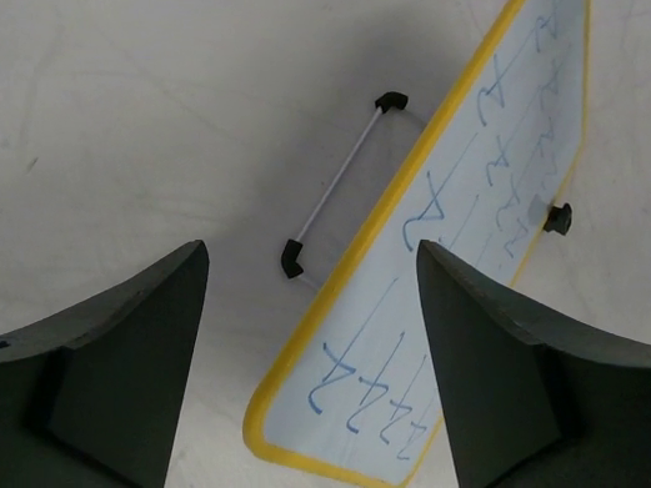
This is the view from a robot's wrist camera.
<question>The whiteboard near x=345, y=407 sits on which side of the fingers, left or right?</question>
<answer>right</answer>
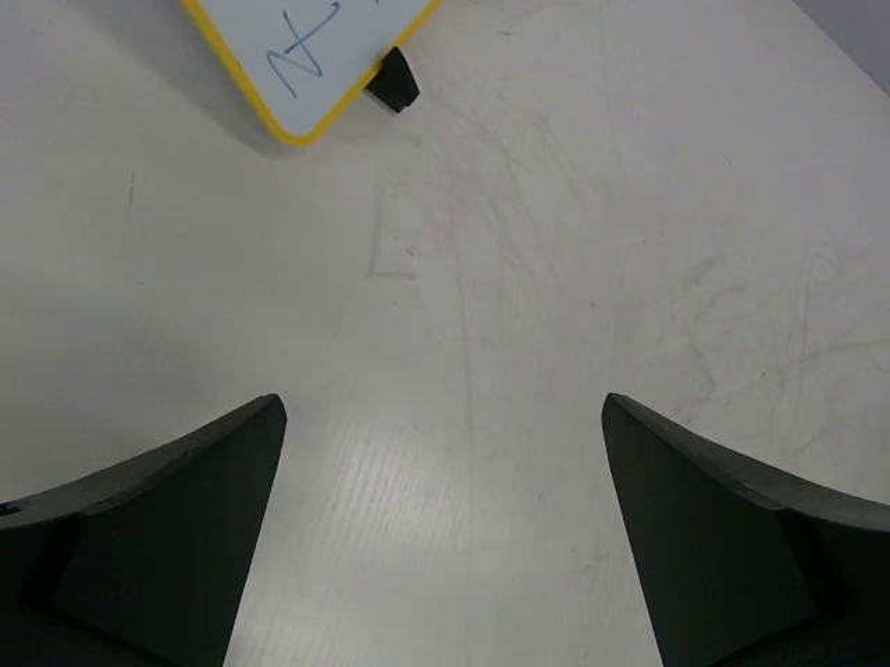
<question>The whiteboard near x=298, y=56 sits on which side of the fingers, left or right?</question>
<answer>left</answer>
